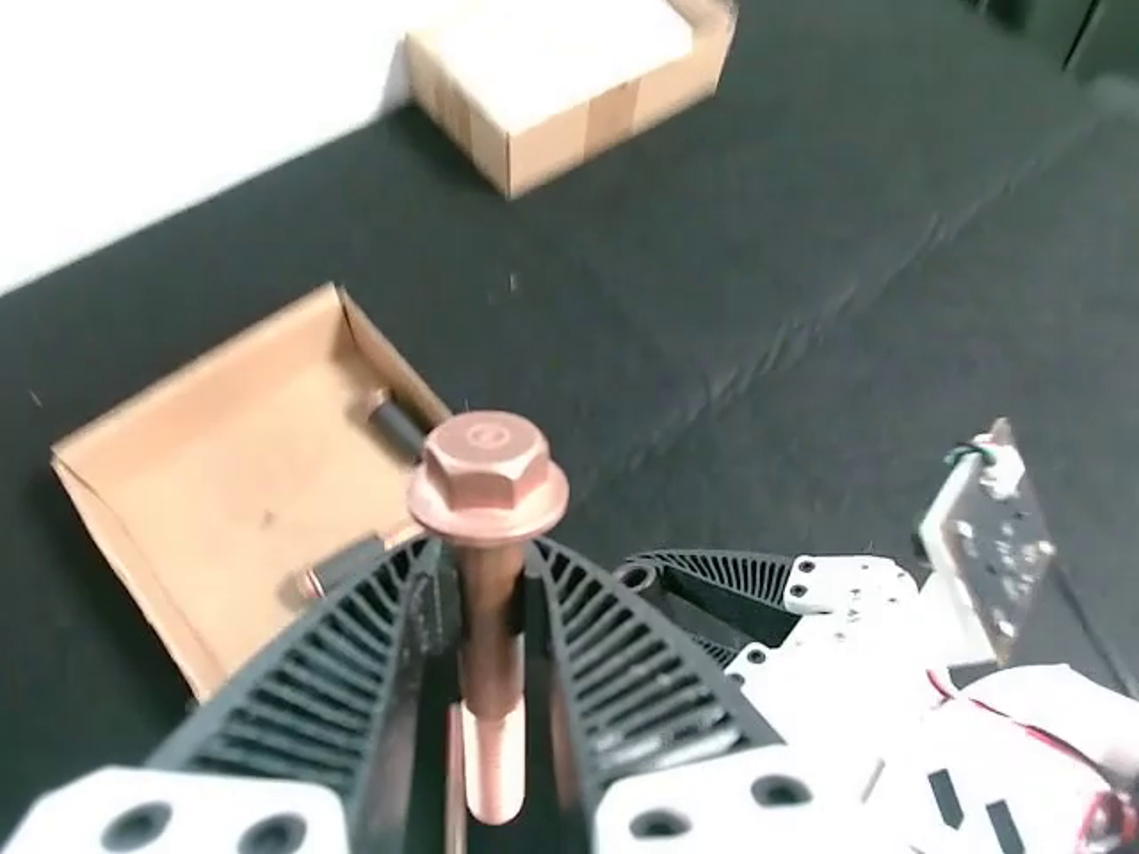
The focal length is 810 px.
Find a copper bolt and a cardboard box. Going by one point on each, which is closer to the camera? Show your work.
Copper bolt: at (488, 490), depth ≈ 10.4 cm
Cardboard box: at (242, 470), depth ≈ 38.8 cm
Compare the depths: 10.4 < 38.8
Closer: copper bolt
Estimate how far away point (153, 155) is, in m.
0.428
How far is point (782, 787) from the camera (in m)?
0.076
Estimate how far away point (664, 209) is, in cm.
48.8
